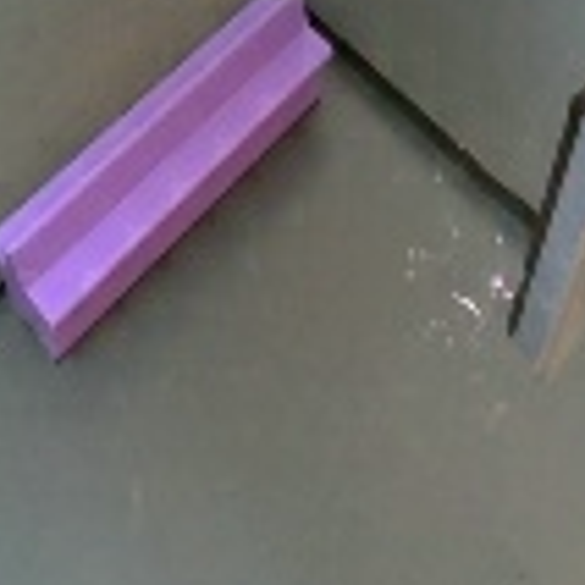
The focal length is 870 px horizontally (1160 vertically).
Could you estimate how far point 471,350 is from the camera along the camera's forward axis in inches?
13.15

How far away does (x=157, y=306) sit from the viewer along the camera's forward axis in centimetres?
34.2

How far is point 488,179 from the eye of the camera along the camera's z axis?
0.372 metres

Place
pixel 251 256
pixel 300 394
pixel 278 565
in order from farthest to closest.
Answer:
1. pixel 251 256
2. pixel 300 394
3. pixel 278 565

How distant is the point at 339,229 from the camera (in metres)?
0.360

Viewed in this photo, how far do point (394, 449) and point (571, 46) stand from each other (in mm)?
141

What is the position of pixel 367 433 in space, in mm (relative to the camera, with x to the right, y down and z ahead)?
(27, 39, 318)

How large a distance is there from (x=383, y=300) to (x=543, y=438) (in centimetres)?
7.3

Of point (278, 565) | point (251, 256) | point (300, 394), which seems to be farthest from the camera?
point (251, 256)

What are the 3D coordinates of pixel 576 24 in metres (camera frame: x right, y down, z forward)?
(0.113, -0.080, 0.344)

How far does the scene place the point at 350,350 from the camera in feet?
1.095

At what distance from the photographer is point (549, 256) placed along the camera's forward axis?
5.07 inches

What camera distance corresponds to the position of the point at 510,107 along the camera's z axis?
0.356 m

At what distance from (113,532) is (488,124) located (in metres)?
0.194

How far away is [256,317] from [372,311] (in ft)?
0.150

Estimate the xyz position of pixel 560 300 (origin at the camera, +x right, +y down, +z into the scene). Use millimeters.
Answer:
(40, 1, 130)

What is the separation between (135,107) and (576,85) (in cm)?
17.7

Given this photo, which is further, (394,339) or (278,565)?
(394,339)

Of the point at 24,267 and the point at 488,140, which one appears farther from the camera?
the point at 488,140

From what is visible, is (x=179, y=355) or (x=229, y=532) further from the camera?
(x=179, y=355)

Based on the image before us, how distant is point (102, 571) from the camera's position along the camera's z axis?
0.294 m

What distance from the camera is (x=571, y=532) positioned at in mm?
301
